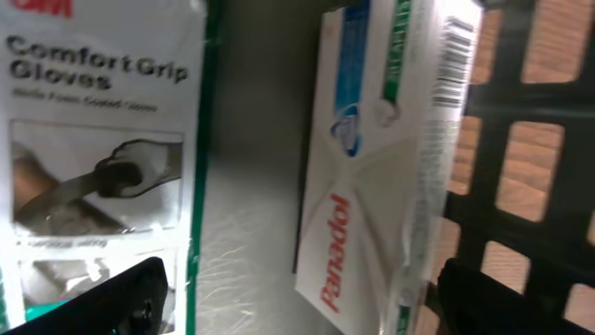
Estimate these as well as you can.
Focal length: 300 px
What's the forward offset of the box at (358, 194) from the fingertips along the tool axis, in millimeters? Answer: Close to 23 mm.
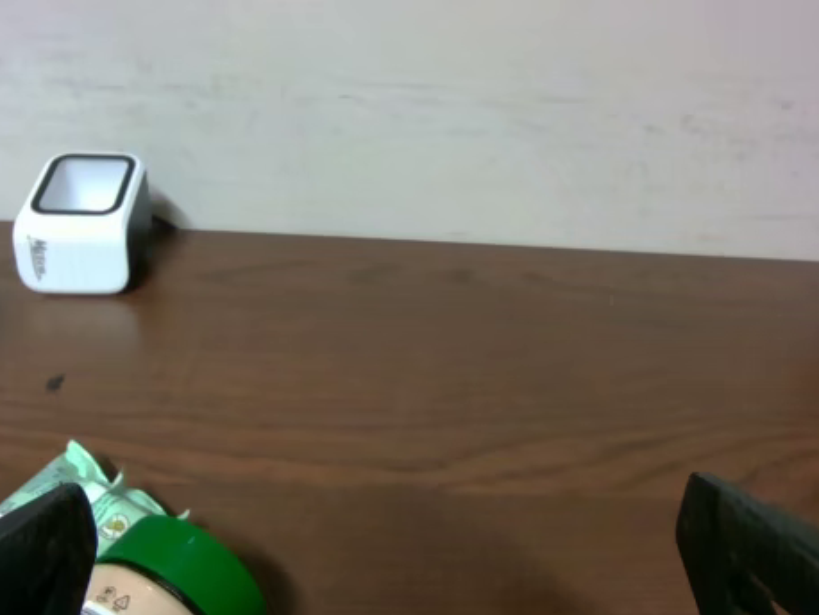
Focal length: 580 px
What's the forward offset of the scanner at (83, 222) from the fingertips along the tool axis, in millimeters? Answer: Close to 375 mm.
